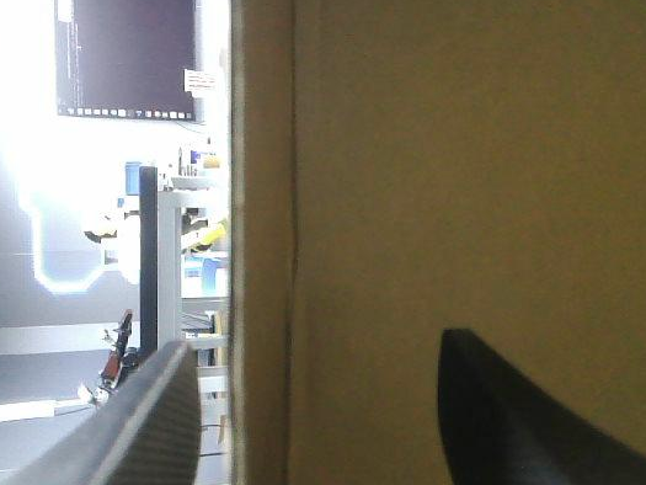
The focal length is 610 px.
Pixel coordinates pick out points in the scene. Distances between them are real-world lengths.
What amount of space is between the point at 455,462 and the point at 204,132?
4.99 meters

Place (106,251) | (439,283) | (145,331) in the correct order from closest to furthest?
(439,283) → (145,331) → (106,251)

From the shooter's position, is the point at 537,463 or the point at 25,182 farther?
the point at 25,182

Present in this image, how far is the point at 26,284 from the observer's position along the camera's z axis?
5012 millimetres

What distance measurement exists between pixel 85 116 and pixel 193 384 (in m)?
5.04

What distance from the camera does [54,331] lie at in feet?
16.73

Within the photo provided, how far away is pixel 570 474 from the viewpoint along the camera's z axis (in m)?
0.07

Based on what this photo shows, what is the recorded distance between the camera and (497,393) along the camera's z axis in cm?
9.1

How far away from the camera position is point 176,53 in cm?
469.4

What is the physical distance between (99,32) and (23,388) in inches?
106.27

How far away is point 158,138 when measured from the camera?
4.88 m

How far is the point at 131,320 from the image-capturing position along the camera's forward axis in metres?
2.39

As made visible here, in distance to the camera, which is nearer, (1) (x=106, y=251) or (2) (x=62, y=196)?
(1) (x=106, y=251)

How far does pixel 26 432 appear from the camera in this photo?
3.90 metres

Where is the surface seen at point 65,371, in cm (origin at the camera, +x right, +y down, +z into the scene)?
(-198.7, 99.3, 473.7)

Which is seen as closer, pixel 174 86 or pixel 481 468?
pixel 481 468

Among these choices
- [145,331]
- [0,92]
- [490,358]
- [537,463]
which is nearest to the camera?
[537,463]

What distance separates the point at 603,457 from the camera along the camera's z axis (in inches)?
2.98

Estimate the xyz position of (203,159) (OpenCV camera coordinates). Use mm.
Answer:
(-607, -423, 3068)

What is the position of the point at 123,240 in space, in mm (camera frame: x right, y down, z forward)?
(-739, -7, 2249)

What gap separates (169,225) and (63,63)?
3.56 m

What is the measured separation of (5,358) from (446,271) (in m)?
5.45

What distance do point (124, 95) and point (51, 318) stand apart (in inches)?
78.00
